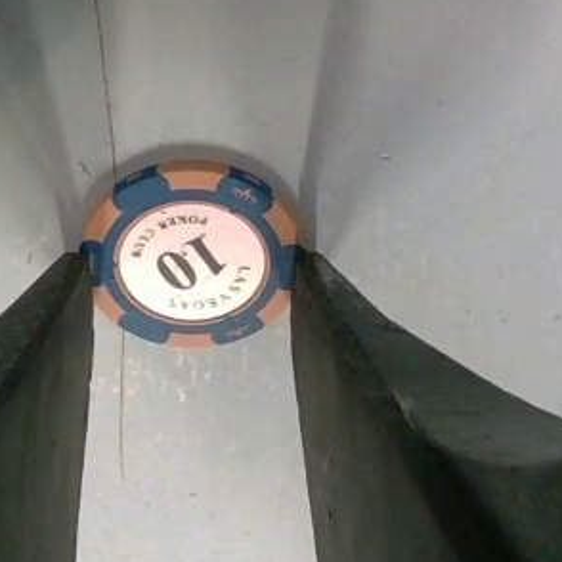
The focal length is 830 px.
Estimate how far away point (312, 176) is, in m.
0.140
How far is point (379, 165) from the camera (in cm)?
13.9
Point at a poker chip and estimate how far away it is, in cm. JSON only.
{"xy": [192, 228], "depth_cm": 14.2}
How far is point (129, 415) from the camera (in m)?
0.172
